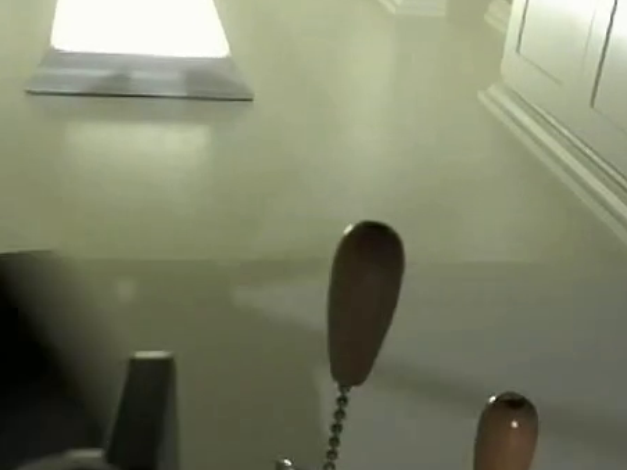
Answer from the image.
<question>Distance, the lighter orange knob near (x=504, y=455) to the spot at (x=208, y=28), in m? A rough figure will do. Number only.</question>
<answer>2.6</answer>
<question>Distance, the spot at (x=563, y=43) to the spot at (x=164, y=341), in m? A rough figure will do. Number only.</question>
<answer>1.4</answer>
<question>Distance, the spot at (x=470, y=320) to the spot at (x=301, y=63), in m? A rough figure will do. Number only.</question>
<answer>1.5</answer>
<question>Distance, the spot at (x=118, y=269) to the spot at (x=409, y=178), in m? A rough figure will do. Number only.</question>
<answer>0.8</answer>
